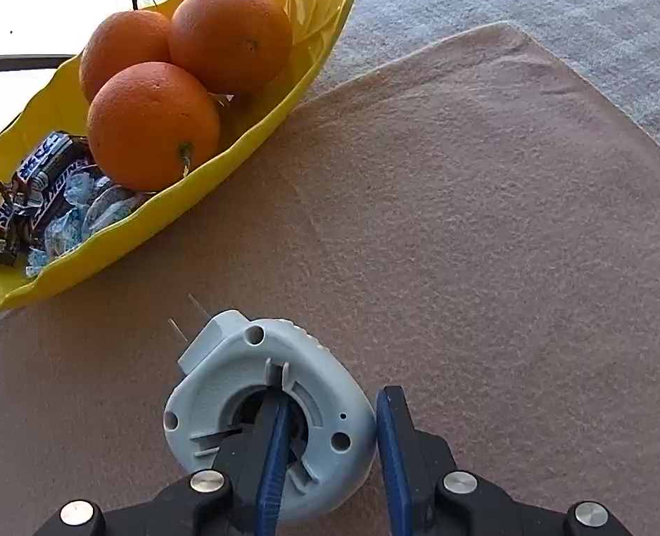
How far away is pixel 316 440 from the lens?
0.344 ft

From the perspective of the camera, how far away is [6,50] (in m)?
0.267

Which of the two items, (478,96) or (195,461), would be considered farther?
(478,96)

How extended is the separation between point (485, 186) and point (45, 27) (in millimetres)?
376

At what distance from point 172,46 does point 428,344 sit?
0.637 ft

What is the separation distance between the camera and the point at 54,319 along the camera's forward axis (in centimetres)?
21.6

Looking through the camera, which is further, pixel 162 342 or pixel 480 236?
pixel 162 342

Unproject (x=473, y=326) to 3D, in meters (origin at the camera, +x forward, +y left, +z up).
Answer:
(0.147, -0.051, -0.020)

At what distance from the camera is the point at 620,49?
0.183 metres

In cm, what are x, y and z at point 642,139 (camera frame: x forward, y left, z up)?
(15.5, -14.2, 6.1)

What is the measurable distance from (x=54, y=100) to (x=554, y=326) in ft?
1.135

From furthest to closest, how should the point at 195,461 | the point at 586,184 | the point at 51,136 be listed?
the point at 51,136, the point at 586,184, the point at 195,461

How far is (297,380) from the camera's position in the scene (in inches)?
4.29

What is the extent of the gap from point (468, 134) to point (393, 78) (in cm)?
5.7

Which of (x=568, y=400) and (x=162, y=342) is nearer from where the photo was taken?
(x=568, y=400)

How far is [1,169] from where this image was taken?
0.821ft

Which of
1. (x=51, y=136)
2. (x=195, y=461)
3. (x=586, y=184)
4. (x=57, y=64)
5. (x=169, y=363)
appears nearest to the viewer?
(x=195, y=461)

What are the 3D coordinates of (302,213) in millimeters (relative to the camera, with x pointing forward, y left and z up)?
(191, 12, 24)

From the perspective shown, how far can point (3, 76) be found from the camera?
29.2 cm

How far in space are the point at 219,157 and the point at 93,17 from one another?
0.891 feet

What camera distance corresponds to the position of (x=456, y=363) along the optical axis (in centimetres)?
14.3

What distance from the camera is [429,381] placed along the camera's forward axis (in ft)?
0.469
